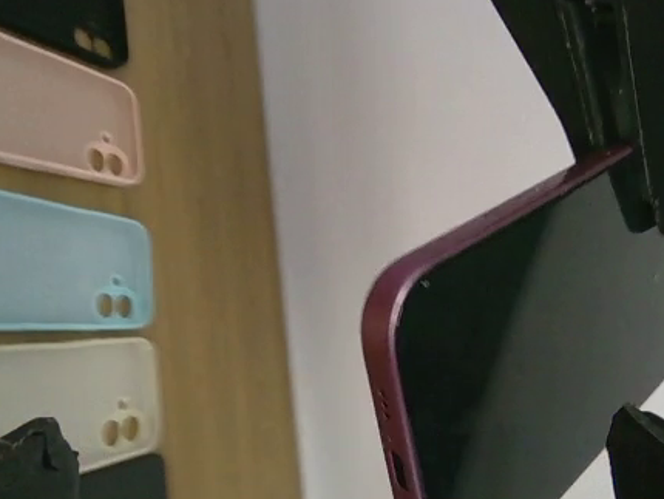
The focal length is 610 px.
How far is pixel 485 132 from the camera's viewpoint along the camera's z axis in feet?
1.889

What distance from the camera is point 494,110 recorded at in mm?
573

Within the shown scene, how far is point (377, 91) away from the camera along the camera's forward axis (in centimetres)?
62.7

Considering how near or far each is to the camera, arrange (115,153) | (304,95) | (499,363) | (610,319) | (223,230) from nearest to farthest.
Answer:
(499,363) < (610,319) < (115,153) < (223,230) < (304,95)

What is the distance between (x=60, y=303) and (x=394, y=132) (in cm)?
37.1

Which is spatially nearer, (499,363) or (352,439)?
(499,363)

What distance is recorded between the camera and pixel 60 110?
15.10 inches

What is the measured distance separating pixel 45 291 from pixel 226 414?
204 millimetres

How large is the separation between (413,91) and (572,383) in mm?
513

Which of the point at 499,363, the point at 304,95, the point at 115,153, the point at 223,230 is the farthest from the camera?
the point at 304,95

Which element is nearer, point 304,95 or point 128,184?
point 128,184

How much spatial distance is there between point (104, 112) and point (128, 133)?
0.086 feet

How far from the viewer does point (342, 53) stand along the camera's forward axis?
64.8 centimetres

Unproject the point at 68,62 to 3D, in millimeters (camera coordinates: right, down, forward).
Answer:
(-172, -122, 393)

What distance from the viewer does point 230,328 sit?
52.9cm

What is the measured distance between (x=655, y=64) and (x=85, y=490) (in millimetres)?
363

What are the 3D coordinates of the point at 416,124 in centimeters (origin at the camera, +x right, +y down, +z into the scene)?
(8.5, -12.6, 60.6)

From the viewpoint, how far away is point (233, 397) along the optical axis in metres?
0.519

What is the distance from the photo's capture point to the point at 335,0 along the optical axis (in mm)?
656

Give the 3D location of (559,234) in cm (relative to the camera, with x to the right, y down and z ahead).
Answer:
(4.8, -0.3, 12.5)

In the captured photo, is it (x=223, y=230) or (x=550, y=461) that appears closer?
(x=550, y=461)

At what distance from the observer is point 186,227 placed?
1.620 ft

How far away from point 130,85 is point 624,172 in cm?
40.1
